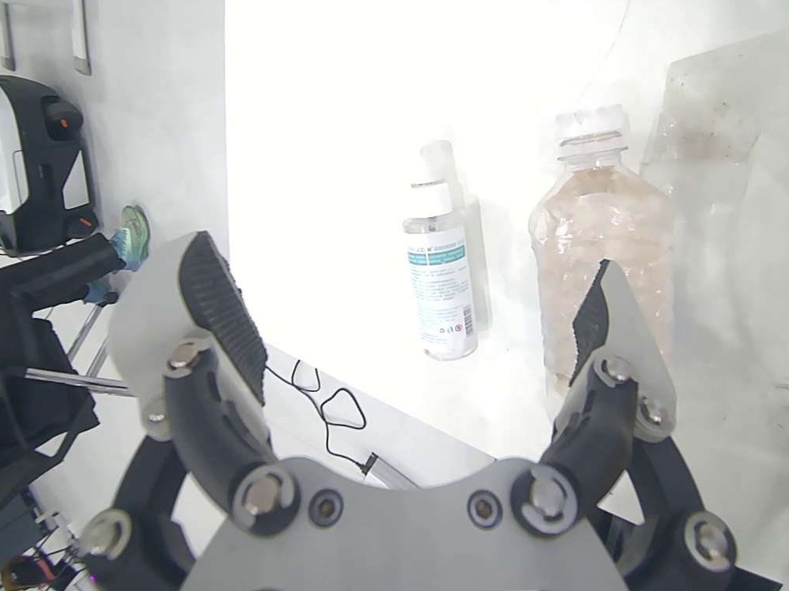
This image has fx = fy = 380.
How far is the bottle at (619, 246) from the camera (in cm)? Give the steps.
True span ≈ 6.5 cm
Endpoints: (535, 256), (671, 240)
Span in the image = √((671 − 535)² + (256 − 240)²) = 137 px
Distance from the camera = focal length × true span / span in the image = 380 × 6.5 / 137 = 18.0 cm
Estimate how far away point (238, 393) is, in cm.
8.7
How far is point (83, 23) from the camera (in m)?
1.278
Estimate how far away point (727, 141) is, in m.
0.178
